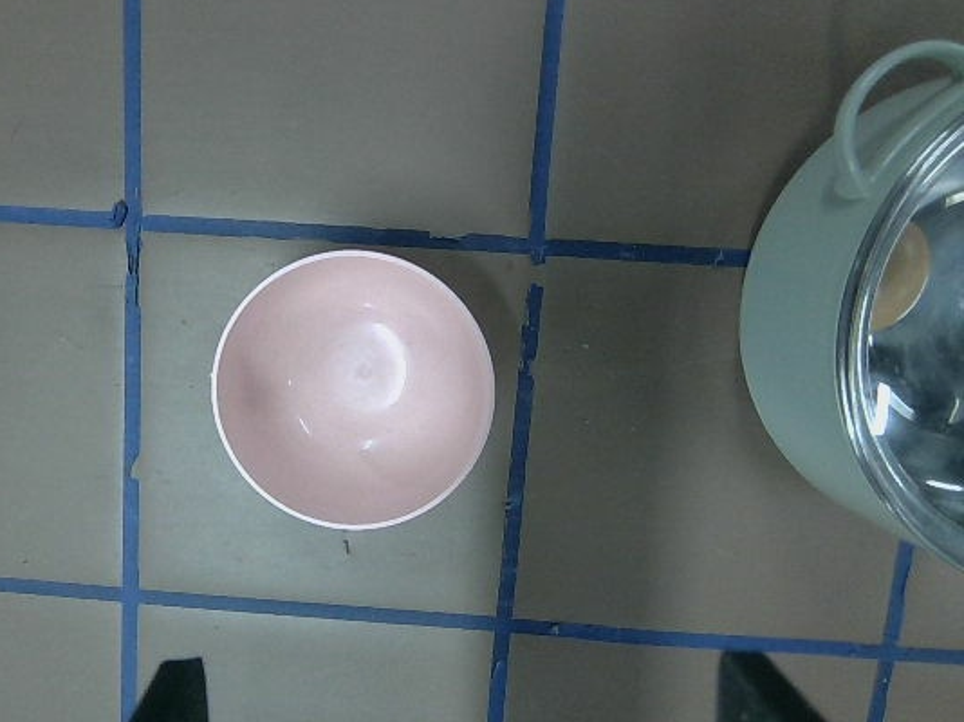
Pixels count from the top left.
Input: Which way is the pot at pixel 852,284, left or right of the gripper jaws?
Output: Right.
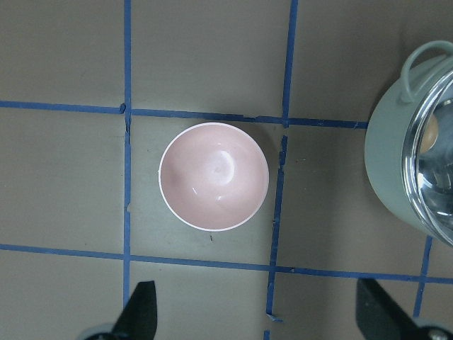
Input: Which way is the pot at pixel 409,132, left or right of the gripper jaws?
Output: Right.
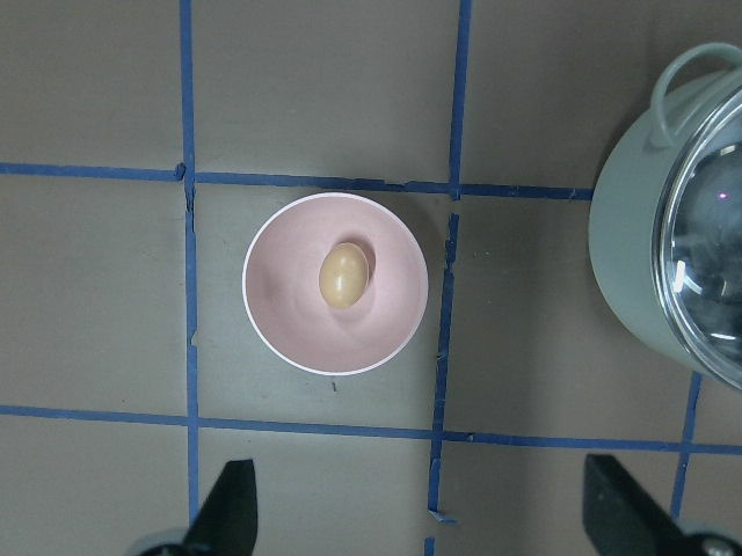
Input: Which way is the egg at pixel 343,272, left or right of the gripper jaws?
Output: Left.
